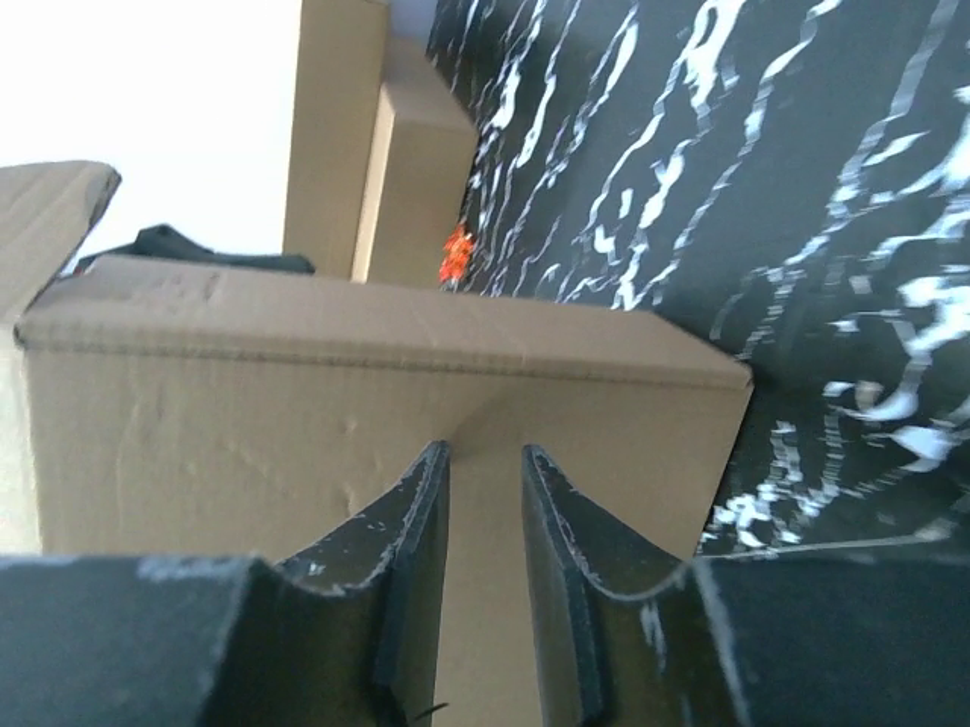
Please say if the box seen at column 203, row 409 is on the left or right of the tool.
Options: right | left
left
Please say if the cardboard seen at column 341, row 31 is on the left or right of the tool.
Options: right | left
left
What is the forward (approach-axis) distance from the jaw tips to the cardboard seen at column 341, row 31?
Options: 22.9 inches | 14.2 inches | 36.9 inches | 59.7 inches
14.2 inches
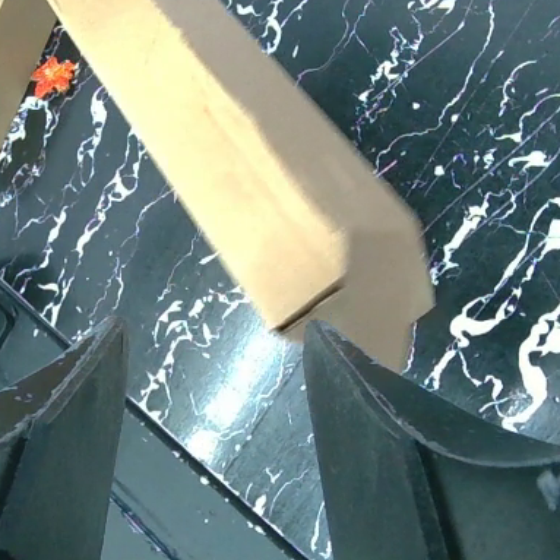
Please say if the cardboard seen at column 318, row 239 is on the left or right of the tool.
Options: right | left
right
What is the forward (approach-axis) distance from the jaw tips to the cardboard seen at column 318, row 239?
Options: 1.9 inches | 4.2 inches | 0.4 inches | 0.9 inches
1.9 inches
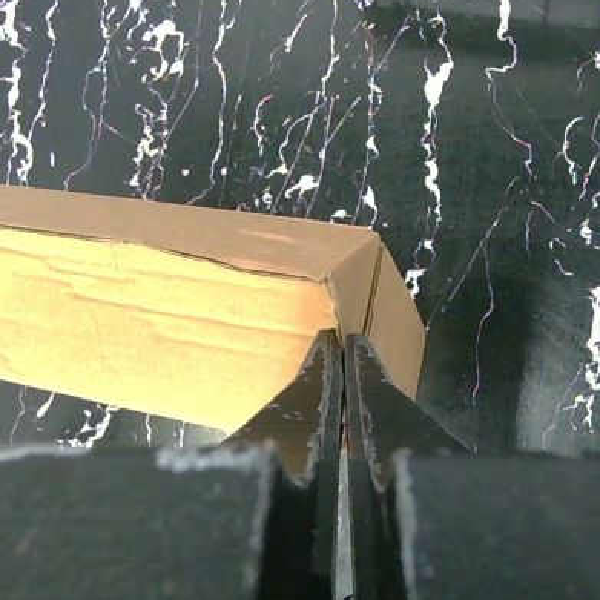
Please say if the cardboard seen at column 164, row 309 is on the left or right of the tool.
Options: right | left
left
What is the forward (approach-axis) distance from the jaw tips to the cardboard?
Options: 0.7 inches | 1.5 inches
0.7 inches
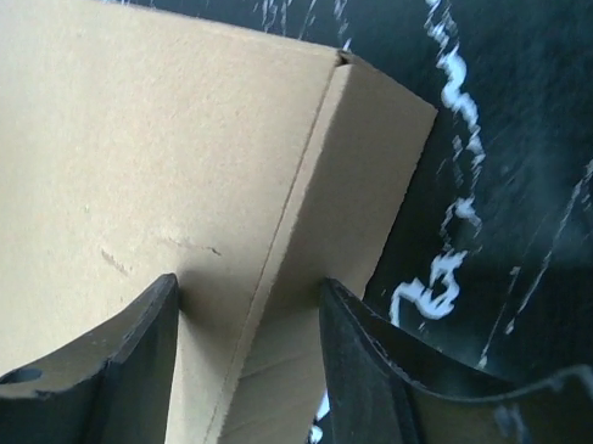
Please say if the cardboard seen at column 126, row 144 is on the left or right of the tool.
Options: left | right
left
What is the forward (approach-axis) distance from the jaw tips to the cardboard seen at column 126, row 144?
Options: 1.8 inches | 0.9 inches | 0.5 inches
1.8 inches
